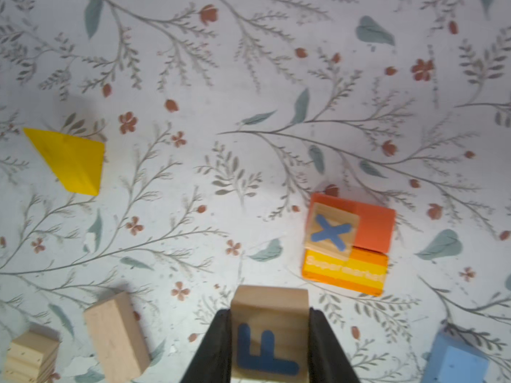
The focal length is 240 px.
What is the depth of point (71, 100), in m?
0.205
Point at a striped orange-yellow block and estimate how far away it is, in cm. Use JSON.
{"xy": [344, 273], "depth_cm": 17.3}
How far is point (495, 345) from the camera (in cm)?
18.1
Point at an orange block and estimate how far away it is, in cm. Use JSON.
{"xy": [374, 224], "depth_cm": 17.2}
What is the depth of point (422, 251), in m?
0.184
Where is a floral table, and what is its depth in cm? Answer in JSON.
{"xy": [301, 50], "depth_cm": 19.1}
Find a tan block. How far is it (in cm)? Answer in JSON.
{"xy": [117, 337], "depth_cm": 18.7}
